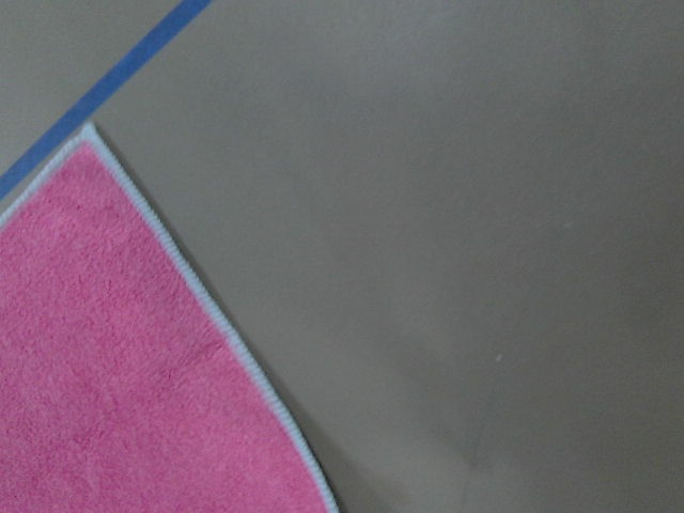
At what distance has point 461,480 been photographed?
19.7 cm

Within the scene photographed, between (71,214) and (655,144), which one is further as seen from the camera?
(71,214)

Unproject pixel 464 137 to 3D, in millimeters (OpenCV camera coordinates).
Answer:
(46, -44, 186)

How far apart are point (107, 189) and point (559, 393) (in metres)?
0.218

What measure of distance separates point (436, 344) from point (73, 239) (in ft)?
0.605

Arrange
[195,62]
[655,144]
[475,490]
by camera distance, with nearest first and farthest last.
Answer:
[655,144]
[475,490]
[195,62]

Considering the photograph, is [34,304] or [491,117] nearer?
[491,117]

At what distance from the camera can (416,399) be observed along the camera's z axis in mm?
200

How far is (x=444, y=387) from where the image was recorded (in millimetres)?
196

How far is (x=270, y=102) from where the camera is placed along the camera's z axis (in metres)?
0.209

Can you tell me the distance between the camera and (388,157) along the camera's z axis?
19.6cm

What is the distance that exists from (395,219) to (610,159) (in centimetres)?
7.9

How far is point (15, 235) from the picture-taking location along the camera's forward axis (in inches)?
10.21

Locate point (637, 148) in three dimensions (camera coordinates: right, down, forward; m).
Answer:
(0.101, -0.037, 0.169)

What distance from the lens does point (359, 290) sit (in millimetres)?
204

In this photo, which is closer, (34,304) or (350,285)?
(350,285)

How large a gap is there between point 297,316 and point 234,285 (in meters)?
0.033

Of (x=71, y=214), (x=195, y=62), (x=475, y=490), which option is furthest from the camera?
(x=71, y=214)

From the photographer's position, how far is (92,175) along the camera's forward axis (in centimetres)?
24.0

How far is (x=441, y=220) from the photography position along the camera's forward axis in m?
0.191

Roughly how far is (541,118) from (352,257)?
0.289 ft

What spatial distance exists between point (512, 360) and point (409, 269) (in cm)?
5.2

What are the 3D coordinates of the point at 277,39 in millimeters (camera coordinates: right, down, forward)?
(-27, -90, 206)
